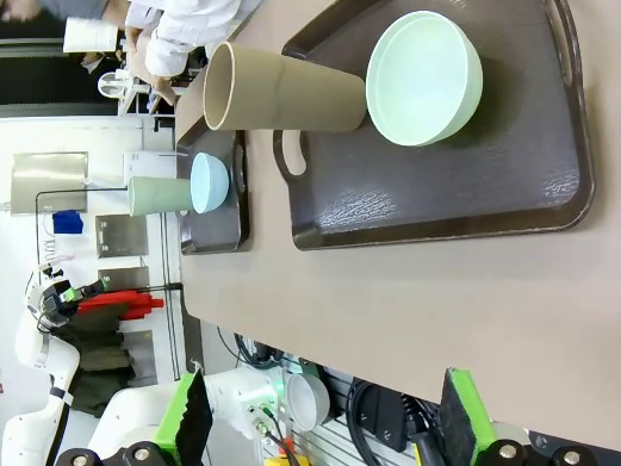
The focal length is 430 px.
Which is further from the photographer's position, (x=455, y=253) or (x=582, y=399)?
(x=455, y=253)

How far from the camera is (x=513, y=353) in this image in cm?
32.2

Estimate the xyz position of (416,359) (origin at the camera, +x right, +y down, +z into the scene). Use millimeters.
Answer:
(108, 127, 417)

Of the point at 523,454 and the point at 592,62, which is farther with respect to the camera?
the point at 592,62

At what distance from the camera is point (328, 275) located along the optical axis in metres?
0.548

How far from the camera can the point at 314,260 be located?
1.889 feet

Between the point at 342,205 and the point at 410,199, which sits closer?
the point at 410,199

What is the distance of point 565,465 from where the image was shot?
0.269 ft

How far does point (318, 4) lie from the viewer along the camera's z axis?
537 mm

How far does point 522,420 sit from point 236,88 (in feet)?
1.239

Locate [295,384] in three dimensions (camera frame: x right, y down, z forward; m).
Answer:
(-0.031, 0.299, 0.821)

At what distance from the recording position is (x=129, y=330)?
4107 mm

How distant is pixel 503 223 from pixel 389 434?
0.473 metres

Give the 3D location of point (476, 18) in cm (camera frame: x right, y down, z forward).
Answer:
(14.4, -19.0, 32.9)

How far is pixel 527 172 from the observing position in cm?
30.4

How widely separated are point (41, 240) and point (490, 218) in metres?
4.360

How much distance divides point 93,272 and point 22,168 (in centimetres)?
128.9

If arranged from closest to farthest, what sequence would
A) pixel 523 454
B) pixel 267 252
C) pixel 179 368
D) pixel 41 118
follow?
pixel 523 454 → pixel 267 252 → pixel 41 118 → pixel 179 368

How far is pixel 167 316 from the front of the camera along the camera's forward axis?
429.6 cm

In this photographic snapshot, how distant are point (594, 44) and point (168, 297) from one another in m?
4.456

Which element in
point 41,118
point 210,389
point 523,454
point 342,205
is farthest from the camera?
point 41,118

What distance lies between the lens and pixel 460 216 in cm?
36.3

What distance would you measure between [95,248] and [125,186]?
2.243 ft
